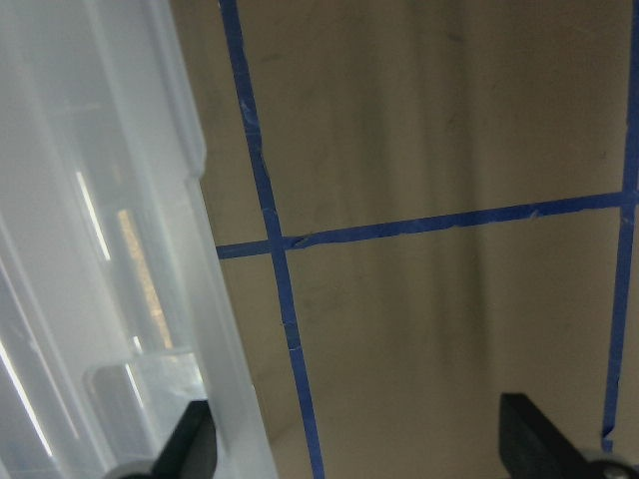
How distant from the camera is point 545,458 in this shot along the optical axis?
0.376 feet

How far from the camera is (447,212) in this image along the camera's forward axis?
310 millimetres

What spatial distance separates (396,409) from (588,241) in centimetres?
18.7

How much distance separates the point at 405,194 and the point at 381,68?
0.080m

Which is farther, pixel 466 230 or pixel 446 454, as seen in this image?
pixel 446 454

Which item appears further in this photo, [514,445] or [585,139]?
[585,139]

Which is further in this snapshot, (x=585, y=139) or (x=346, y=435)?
(x=346, y=435)

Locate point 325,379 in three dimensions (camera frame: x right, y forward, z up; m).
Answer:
(0.003, 0.357, -0.108)

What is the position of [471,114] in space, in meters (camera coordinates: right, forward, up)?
(0.093, 0.289, 0.078)

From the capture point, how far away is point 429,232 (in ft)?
1.034

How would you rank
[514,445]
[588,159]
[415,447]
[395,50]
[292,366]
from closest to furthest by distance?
[514,445], [395,50], [588,159], [292,366], [415,447]

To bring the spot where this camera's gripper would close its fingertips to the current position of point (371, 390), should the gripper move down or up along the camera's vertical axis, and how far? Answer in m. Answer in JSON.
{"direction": "down", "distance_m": 0.060}

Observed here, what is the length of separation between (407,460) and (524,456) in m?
0.285

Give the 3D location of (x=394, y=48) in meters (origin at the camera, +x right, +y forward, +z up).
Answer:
(0.044, 0.276, 0.114)

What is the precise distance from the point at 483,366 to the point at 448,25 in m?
0.241

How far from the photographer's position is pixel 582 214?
1.014 feet

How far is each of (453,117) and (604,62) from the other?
0.306 feet

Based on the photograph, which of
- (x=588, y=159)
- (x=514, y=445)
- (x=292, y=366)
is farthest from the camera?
(x=292, y=366)

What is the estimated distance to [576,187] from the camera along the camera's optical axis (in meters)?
0.303

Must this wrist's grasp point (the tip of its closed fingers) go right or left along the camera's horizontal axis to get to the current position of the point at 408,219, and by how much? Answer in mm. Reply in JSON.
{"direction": "right", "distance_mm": 47}

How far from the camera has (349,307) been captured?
1.102ft

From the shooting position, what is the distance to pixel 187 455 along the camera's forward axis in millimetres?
114

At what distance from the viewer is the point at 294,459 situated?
38.6 centimetres

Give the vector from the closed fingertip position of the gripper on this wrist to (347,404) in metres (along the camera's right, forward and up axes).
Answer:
(0.009, 0.205, -0.072)

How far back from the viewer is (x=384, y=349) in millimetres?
347

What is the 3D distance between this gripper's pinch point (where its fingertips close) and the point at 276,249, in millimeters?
175

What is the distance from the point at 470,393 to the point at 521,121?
0.676ft
